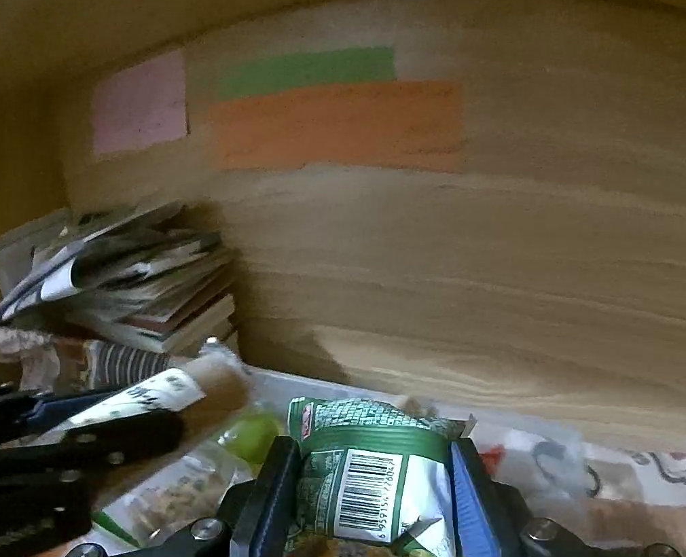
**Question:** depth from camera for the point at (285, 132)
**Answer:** 30.9cm.

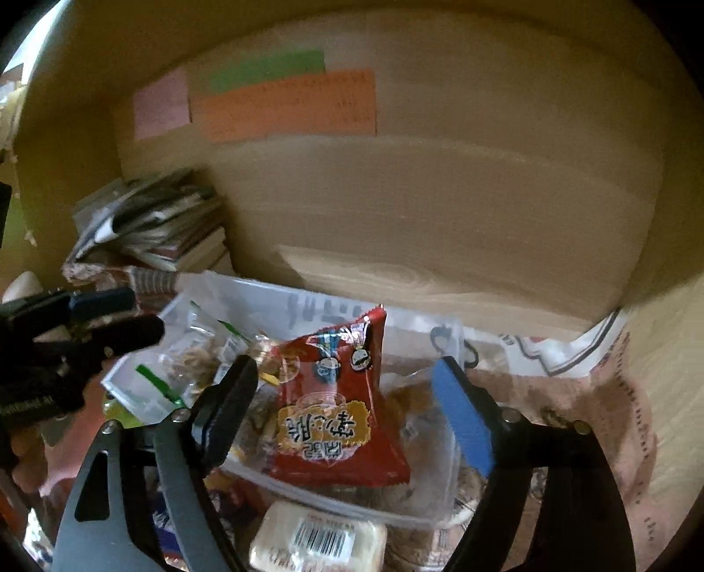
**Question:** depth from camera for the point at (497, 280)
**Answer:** 25.5cm.

